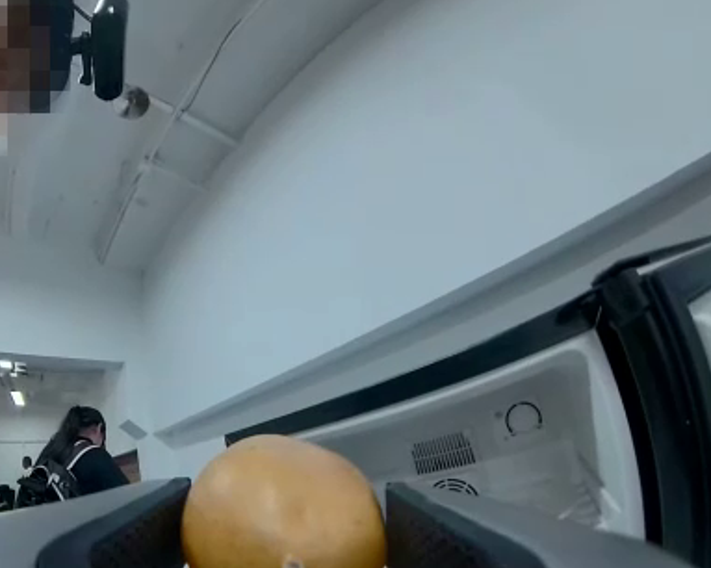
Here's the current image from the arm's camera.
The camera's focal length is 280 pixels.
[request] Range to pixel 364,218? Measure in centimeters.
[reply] 108 centimeters.
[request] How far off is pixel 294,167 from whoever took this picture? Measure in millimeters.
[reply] 1405 millimeters.
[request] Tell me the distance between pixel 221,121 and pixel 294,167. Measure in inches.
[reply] 35 inches.
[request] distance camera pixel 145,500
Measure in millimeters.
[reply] 44 millimeters.
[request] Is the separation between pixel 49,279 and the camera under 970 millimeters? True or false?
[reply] False.
